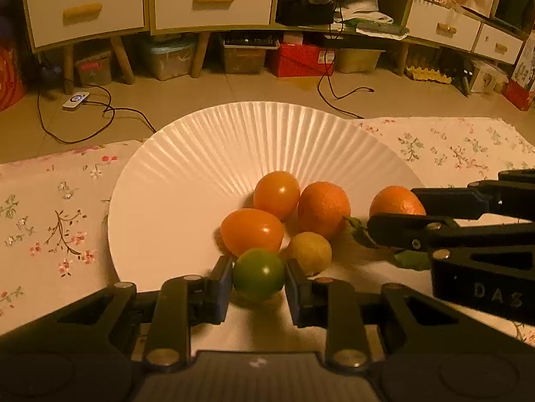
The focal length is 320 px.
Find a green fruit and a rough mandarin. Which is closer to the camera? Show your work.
Green fruit: pixel (259, 273), depth: about 14.9 cm
Rough mandarin: pixel (323, 207), depth: about 19.3 cm
Depths: 14.9 < 19.3
Closer: green fruit
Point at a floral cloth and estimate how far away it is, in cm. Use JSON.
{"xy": [20, 224], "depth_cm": 19.5}
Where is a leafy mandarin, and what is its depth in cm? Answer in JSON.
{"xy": [397, 202], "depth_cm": 17.0}
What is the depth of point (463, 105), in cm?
117.2
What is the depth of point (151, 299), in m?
0.097
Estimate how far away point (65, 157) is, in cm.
25.1
